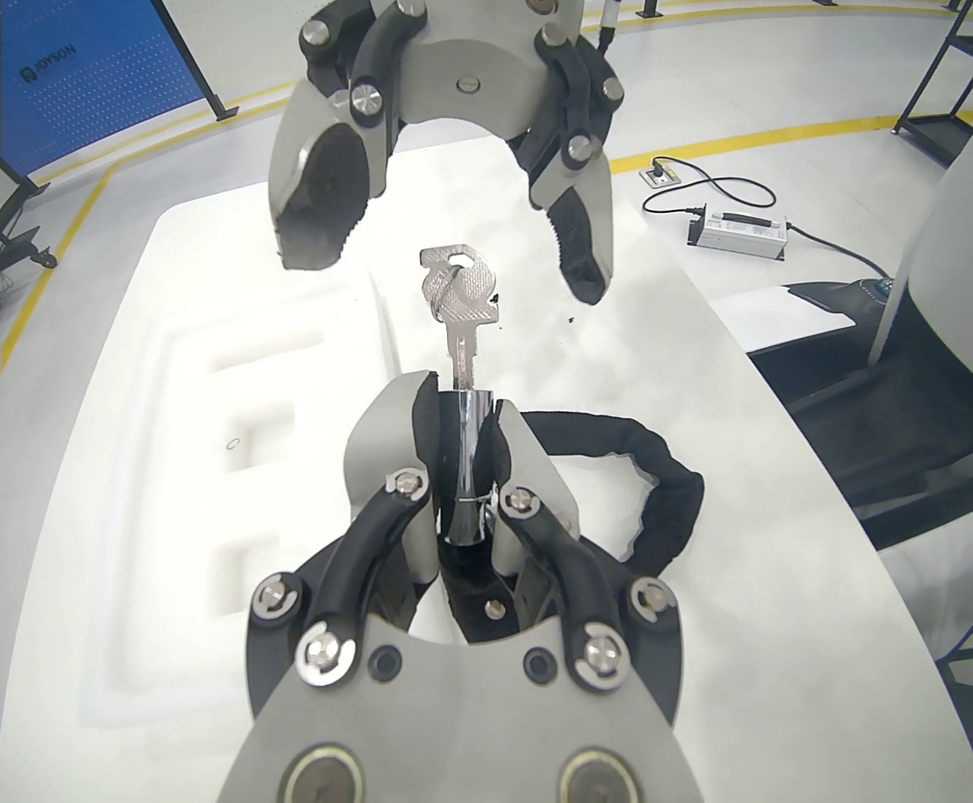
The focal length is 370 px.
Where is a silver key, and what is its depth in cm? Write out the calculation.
Pixel: (457, 293)
Edges: (455, 245), (469, 389)
Size in pixels = sqrt((469 - 455)^2 + (389 - 245)^2) = 145 px
Actual size: about 4.5 cm
Depth = focal length * actual size / size in pixels = 370 * 4.5 / 145 = 11.5 cm
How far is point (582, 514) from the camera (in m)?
0.239
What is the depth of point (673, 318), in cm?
31.3
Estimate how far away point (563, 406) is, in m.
0.282
